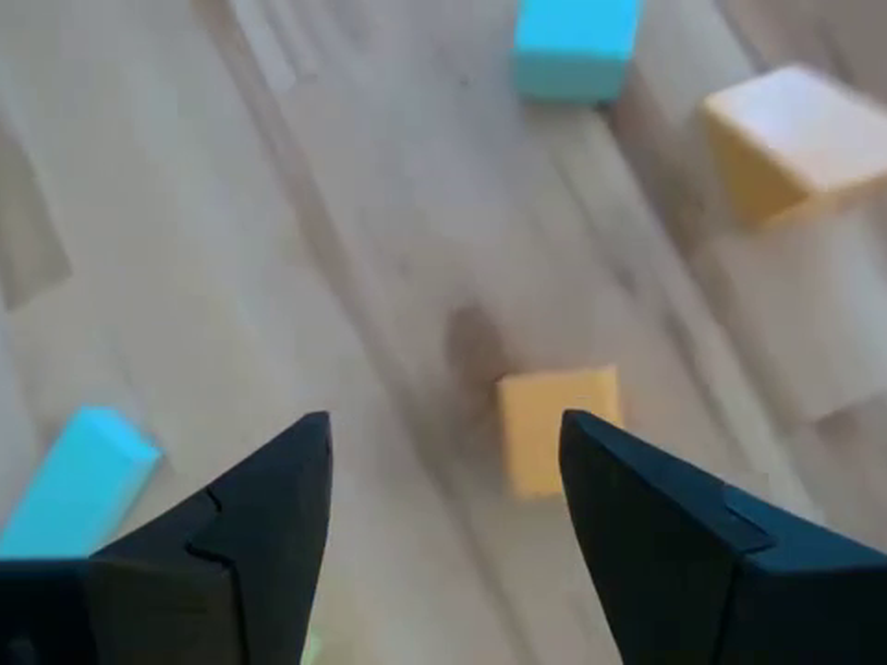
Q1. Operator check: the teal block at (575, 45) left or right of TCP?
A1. right

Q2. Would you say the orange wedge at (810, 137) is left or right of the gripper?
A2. right

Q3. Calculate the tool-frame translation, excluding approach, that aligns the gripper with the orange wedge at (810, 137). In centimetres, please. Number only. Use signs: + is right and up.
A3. 9.3, 5.0

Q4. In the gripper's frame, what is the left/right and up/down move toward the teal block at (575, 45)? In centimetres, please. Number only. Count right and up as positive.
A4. 3.7, 7.2

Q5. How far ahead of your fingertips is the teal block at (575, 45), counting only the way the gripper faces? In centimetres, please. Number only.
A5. 7.9

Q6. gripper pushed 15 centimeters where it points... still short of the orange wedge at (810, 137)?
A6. no

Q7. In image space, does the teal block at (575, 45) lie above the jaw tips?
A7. yes

